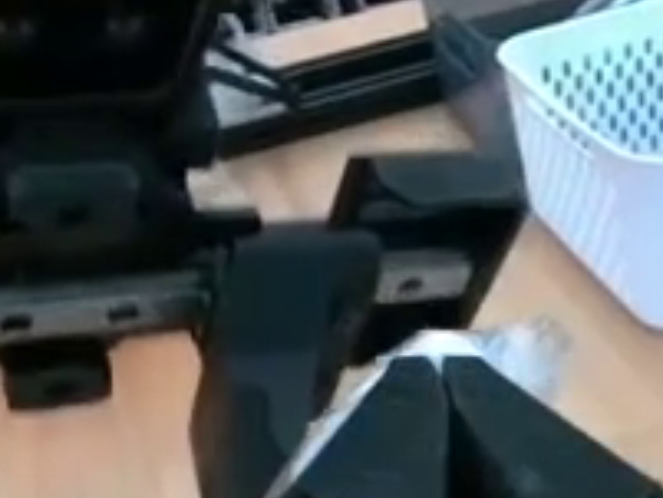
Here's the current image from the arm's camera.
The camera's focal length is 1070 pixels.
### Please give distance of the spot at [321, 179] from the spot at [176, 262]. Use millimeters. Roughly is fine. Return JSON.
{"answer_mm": 392}

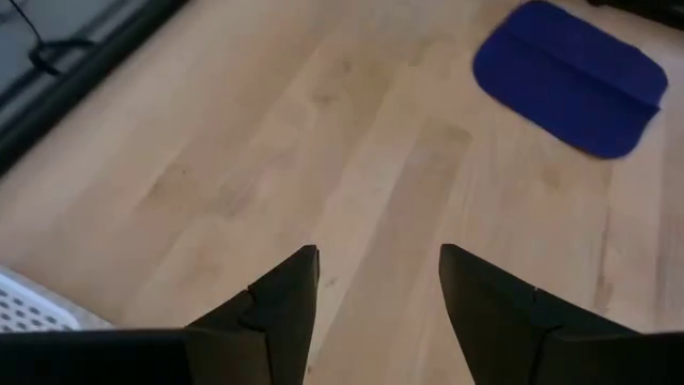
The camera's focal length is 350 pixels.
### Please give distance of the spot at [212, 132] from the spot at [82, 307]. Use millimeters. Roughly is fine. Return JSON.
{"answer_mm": 172}

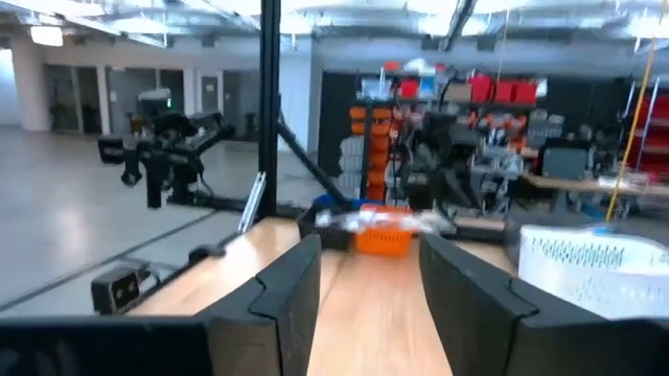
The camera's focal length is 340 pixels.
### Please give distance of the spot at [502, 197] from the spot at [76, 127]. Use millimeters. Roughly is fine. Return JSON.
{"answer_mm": 5421}

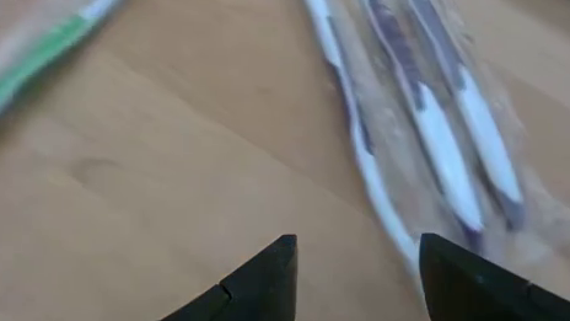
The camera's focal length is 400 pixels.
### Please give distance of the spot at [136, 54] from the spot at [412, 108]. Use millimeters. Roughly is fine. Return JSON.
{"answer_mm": 114}

